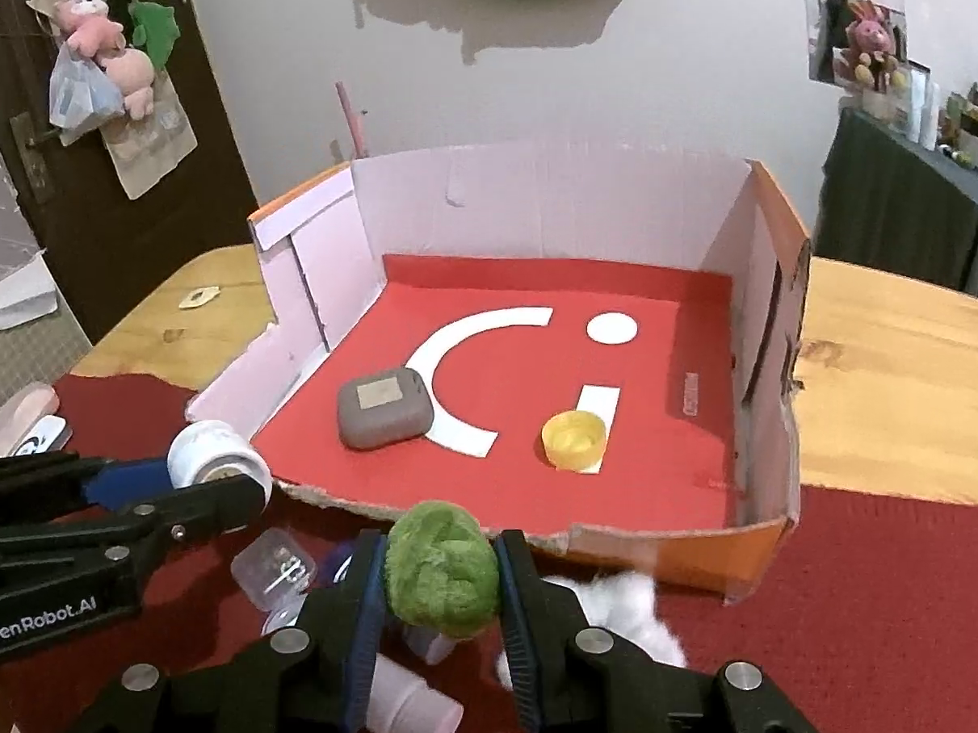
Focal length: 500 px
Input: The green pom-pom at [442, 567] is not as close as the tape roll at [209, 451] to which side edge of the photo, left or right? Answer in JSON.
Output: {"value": "left"}
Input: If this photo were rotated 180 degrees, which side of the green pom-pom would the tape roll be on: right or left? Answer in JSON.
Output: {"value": "right"}
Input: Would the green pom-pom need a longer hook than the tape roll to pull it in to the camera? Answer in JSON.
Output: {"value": "no"}
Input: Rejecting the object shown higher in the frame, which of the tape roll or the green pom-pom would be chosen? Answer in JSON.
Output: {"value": "the green pom-pom"}
